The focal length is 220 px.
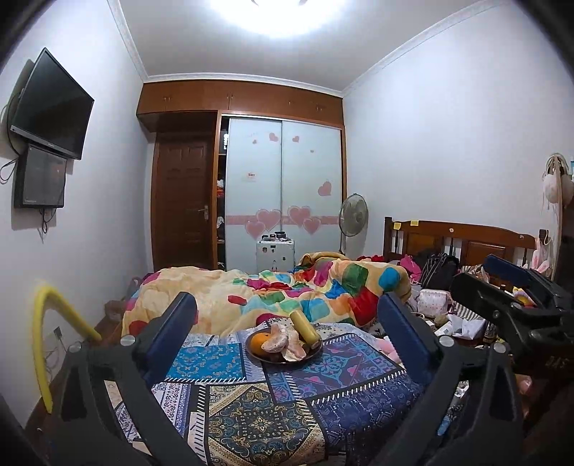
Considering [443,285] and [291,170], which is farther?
[291,170]

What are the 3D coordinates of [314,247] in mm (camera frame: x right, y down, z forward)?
(310, 183, 2538)

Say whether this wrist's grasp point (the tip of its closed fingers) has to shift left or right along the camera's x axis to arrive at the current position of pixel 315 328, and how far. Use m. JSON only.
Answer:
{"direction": "right", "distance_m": 0.086}

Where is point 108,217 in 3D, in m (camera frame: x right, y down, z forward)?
(-1.612, -0.125, 1.504)

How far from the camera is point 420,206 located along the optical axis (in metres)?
1.53

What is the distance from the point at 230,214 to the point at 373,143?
5.565 feet

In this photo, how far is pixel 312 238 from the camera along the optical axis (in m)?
2.53

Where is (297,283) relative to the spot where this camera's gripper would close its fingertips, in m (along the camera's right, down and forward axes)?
(0.059, 0.281, 1.193)

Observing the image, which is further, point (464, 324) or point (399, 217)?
point (399, 217)

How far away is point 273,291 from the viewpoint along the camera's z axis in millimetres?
1055

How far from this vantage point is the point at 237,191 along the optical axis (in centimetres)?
230.1

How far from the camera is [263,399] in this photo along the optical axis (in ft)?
1.06

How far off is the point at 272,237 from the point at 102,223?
162.6cm

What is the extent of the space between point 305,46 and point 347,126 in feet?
3.90

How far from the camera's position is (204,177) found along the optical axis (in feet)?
8.89

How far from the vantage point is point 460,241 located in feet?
3.81

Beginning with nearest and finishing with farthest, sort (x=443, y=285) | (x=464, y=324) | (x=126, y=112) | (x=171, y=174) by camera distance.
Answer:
(x=464, y=324), (x=443, y=285), (x=126, y=112), (x=171, y=174)

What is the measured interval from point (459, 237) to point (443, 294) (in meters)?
0.52

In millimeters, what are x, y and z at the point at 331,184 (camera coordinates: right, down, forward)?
(524, -558, 2575)

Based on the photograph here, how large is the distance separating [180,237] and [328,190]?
1969mm

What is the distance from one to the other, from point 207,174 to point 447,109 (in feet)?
9.05

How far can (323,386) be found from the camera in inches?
13.99

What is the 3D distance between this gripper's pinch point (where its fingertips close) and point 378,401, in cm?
35.7

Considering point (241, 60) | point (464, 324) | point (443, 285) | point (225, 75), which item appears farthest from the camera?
point (225, 75)

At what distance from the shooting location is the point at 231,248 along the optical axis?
7.563 ft

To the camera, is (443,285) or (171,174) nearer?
(443,285)

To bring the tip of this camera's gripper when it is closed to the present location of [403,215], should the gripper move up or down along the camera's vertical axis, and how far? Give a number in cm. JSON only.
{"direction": "up", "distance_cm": 17.0}
